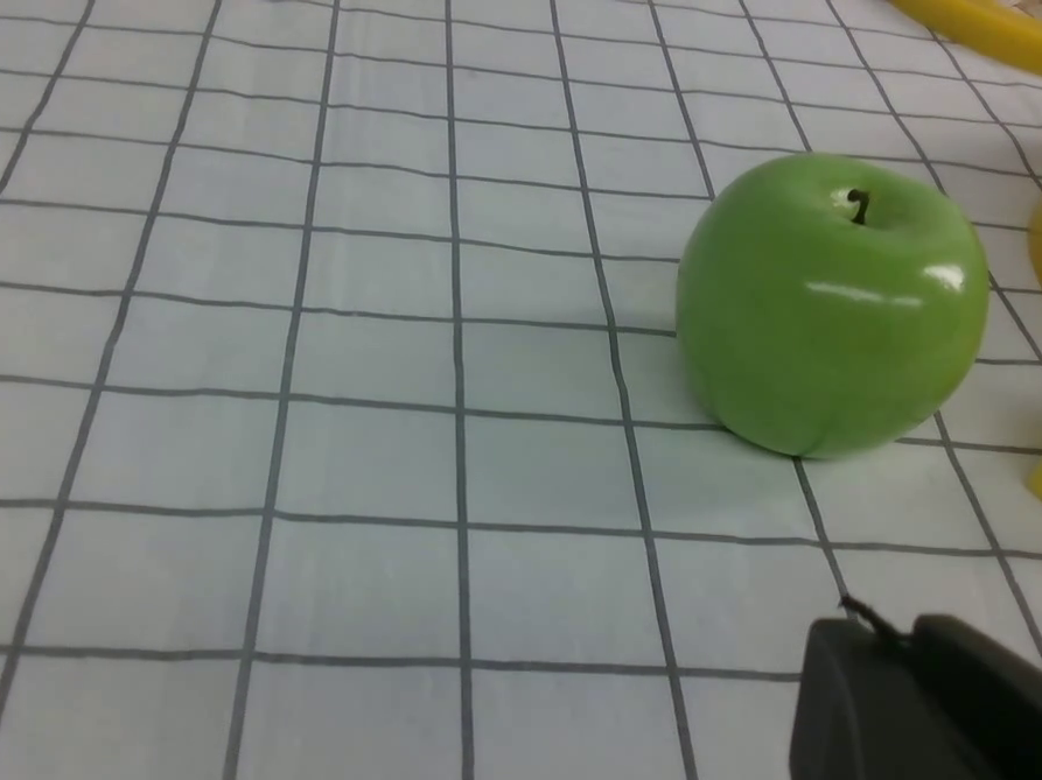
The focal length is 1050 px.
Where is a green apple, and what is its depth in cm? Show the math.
Pixel: (834, 266)
Edge pixels: (681, 260), (973, 358)
Apparent size = sqrt((973 - 681)**2 + (358 - 260)**2) = 308 px
True size ~ 7.6 cm
Depth = focal length * true size / apparent size = 1050 * 7.6 / 308 = 25.9 cm
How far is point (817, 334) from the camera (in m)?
0.254
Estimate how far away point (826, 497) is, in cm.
28.7
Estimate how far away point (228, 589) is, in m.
0.239
